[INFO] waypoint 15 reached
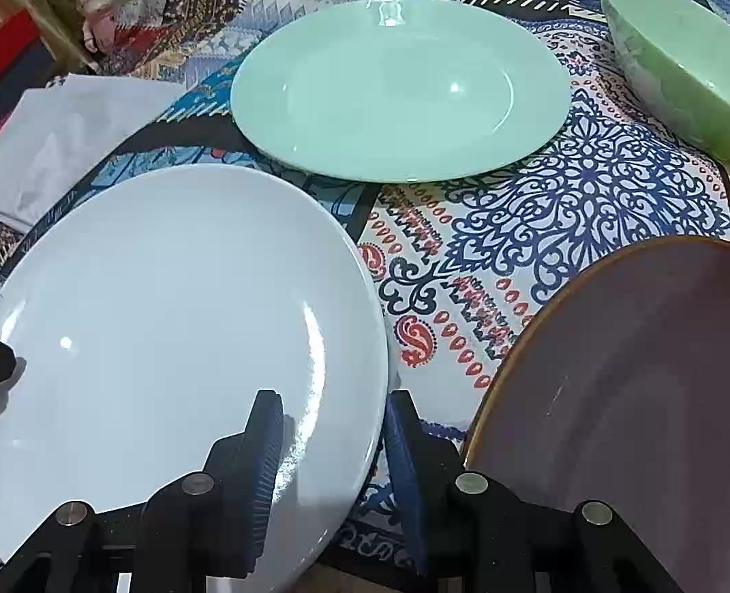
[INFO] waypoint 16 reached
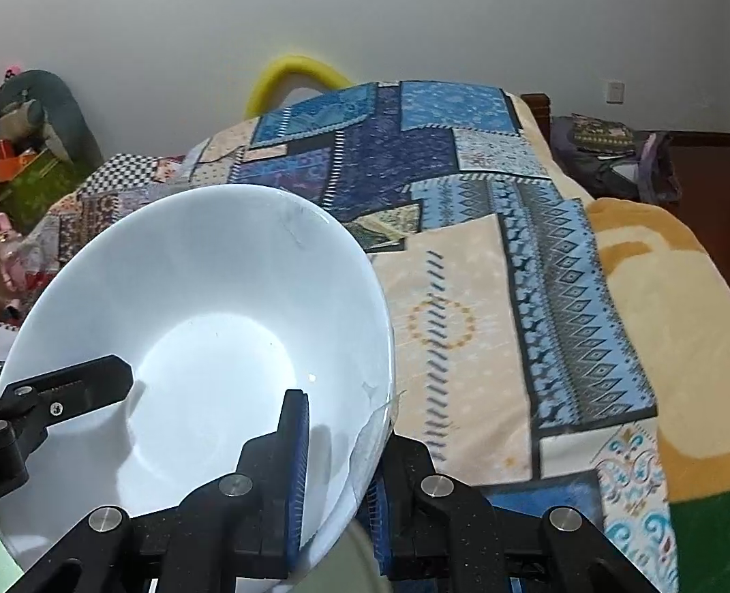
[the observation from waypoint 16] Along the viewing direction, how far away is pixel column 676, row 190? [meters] 1.190 meters.
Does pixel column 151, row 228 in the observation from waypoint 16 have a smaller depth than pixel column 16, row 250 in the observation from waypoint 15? Yes.
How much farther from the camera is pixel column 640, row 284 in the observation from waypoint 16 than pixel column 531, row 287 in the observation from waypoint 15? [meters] 0.151 meters.
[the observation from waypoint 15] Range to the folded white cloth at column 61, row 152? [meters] 0.466 meters.
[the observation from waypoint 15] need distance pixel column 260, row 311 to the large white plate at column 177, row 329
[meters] 0.036 meters.
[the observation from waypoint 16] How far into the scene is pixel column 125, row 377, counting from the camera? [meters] 0.143 meters.
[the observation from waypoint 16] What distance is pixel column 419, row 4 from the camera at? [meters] 1.174 meters.
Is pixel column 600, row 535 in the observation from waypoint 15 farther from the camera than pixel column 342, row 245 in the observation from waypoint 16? No.
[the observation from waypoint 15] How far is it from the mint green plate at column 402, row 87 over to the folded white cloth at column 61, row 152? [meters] 0.530 meters.
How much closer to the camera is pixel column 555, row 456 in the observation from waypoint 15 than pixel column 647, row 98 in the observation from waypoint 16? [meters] 1.238 meters.
